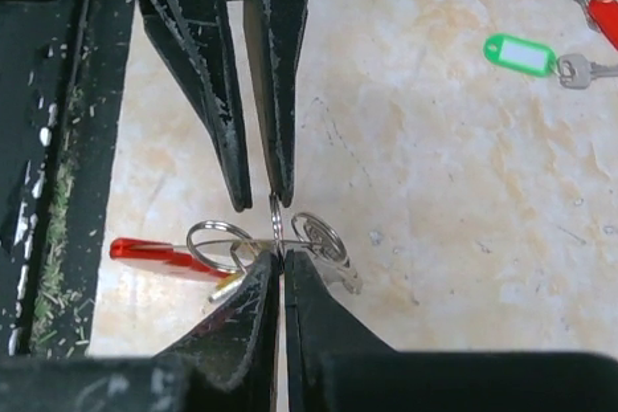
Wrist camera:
If this image were rotated a full 360 degrees, on which side of the green key tag seen at <514, 53> would the red tag seen at <608, 13> be, right or left?
A. right
B. left
A. right
Would a gripper nudging the red tag seen at <608, 13> straight to the image's vertical midline push it right or left?
A. left
B. right
A. left
